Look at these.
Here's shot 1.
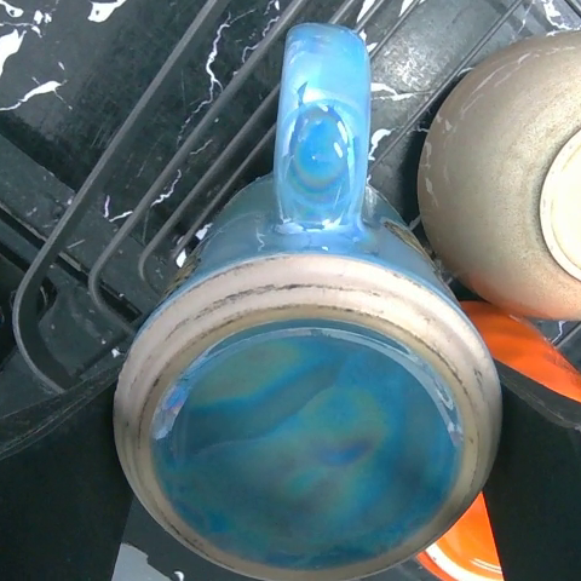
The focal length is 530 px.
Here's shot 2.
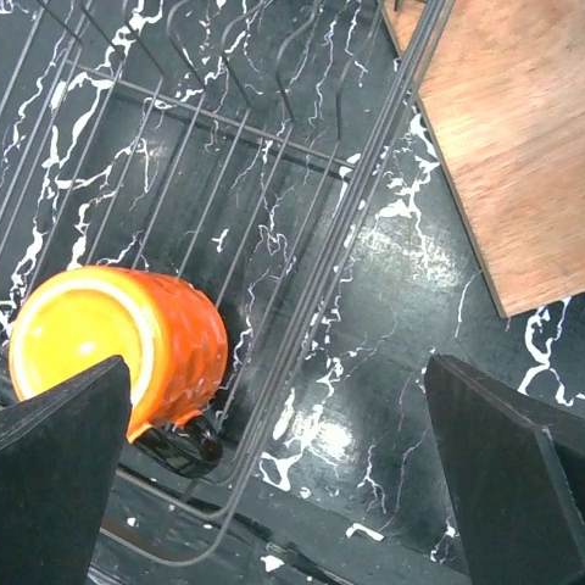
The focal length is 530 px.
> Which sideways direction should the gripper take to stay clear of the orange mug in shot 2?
Right.
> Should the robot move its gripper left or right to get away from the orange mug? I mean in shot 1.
Left.
